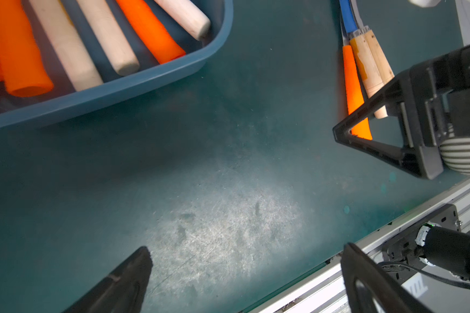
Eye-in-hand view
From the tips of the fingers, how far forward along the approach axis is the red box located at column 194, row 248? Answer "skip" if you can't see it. skip
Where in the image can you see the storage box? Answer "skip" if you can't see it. column 122, row 87
